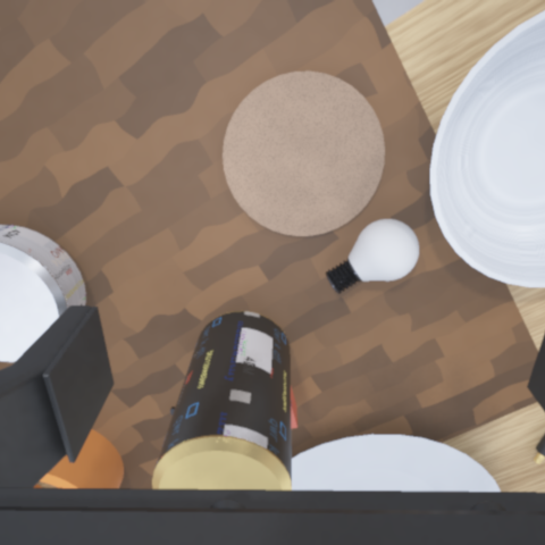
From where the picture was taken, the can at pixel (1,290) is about 0.261 m away.
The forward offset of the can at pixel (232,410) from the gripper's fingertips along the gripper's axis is 0.068 m.
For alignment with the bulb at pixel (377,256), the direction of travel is right.
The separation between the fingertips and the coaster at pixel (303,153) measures 0.170 m.
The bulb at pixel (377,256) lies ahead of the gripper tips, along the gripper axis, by 0.137 m.
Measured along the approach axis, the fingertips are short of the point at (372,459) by 0.152 m.
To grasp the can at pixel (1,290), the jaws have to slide left.
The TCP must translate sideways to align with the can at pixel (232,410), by 0.034 m left.
